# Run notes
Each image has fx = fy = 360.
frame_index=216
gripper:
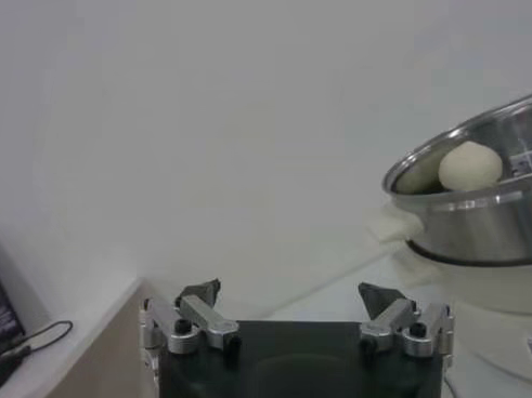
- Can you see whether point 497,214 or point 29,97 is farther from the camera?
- point 29,97
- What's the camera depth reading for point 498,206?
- 28.4 cm
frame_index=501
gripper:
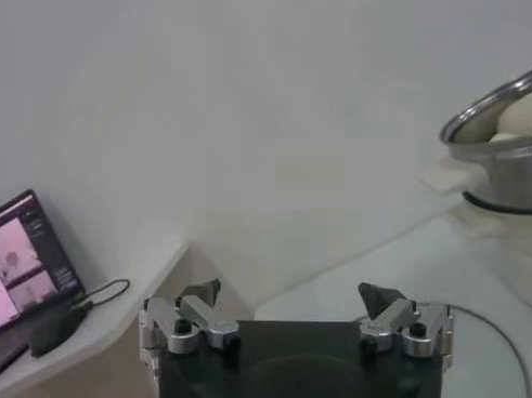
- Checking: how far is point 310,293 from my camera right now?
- 71.0 cm
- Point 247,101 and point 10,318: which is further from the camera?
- point 10,318
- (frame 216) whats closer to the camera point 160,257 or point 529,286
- point 529,286
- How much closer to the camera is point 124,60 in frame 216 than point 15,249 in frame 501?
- 12.3 cm
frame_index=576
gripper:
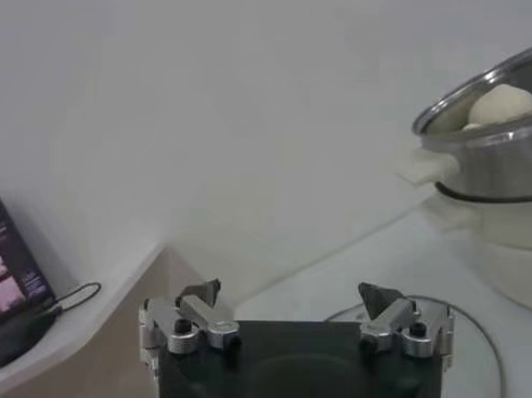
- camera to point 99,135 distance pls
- 71.7 cm
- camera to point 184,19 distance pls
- 65.4 cm
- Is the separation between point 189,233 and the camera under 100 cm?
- yes
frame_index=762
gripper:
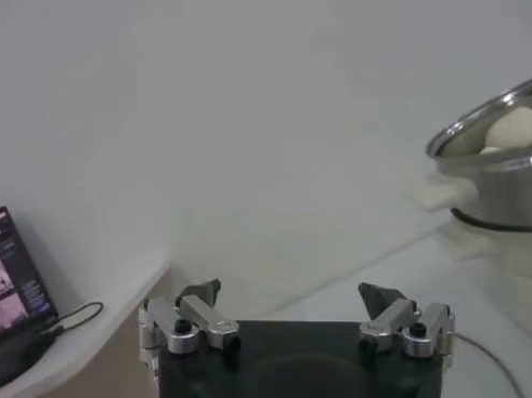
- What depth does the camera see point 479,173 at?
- 30.8 cm
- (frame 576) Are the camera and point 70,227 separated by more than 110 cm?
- no
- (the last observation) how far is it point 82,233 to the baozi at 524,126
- 78.5 cm
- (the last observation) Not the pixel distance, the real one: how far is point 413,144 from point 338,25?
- 25.5 cm
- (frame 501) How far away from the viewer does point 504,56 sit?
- 62.1 cm
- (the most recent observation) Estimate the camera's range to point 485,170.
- 30.1 cm
